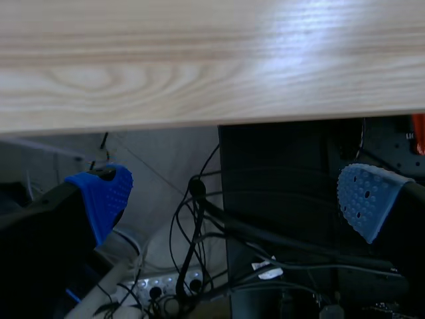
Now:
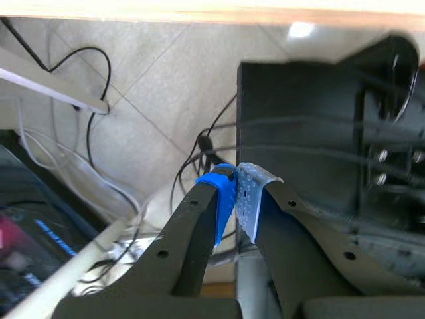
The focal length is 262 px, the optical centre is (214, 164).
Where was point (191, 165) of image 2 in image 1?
[186, 206]
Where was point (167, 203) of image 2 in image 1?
[167, 242]
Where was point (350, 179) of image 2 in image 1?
[324, 214]
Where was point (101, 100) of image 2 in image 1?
[101, 148]
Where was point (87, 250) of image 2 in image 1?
[92, 294]
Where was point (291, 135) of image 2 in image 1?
[268, 179]
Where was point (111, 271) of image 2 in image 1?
[114, 315]
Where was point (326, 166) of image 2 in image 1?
[301, 204]
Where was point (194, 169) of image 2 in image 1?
[190, 210]
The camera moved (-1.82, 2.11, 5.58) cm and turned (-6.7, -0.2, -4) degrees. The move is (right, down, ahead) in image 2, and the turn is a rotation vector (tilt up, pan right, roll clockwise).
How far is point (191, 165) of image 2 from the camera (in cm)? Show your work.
Same point in image 1: (186, 206)
Lens distortion: small
Corrected for the turn = (186, 206) rotated by (6.7, 0.2, 4) degrees = (185, 173)
Shift in y = 173 - 165 = 8 px, too small to triangulate
Depth by eye: about 82.1 cm
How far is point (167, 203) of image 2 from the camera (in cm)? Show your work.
Same point in image 1: (167, 242)
Lens distortion: small
Corrected for the turn = (167, 242) rotated by (6.7, 0.2, 4) degrees = (165, 206)
Shift in y = 206 - 203 = 3 px, too small to triangulate
Depth by eye: about 85.3 cm
